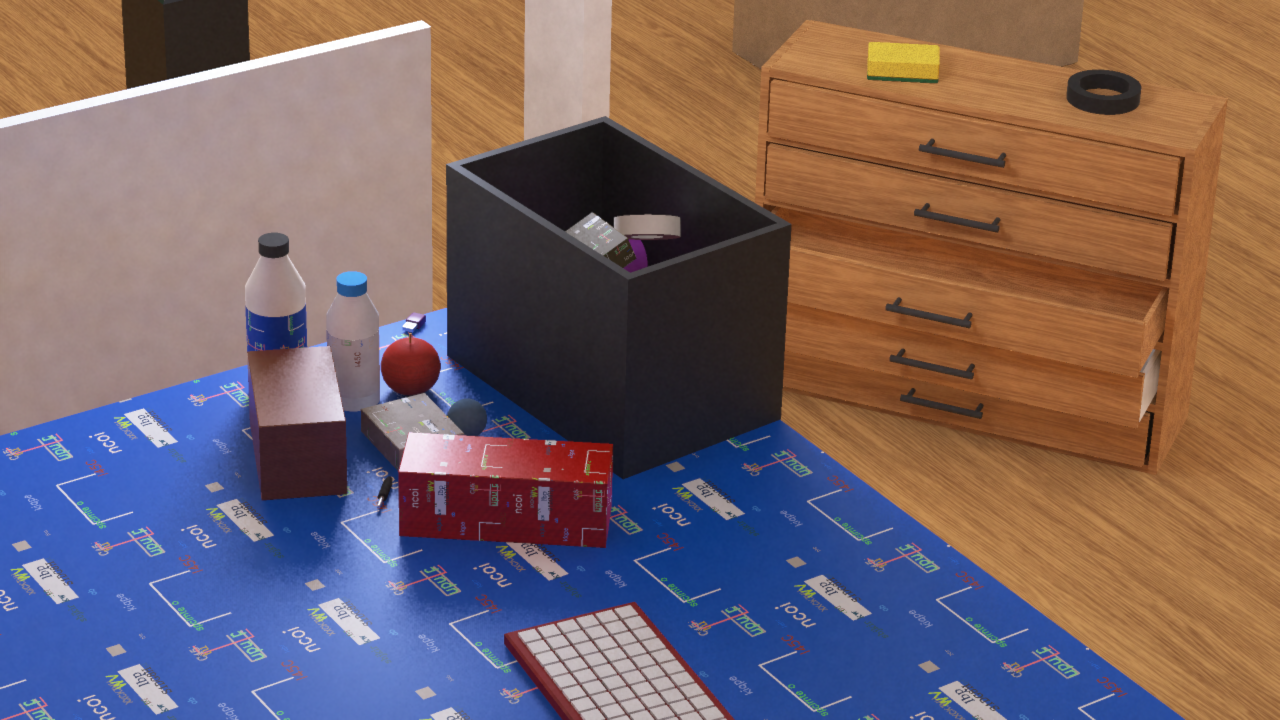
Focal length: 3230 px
1. The box seen at (297, 423): less than 6 feet from camera?
no
2. camera to point (314, 328) distance pls
A rough figure will do.
roughly 12 feet
3. What's the depth to point (186, 312)? A rough figure will do.
roughly 12 feet
4. Please tell me the depth of point (461, 215) as seen from the camera. A rough figure will do.
roughly 11 feet
5. Tell me the distance from the viewpoint to point (286, 494). A rough figure will do.
roughly 10 feet
6. If I'm looking through this camera, how far away is point (545, 456)? A rough figure will do.
roughly 10 feet
7. Not the pixel distance, the real one: how far is point (186, 312) from the box seen at (297, 423)? A rough figure will do.
roughly 2 feet
8. how far is it point (461, 215) to point (286, 494)
A rough figure will do.
roughly 1 foot
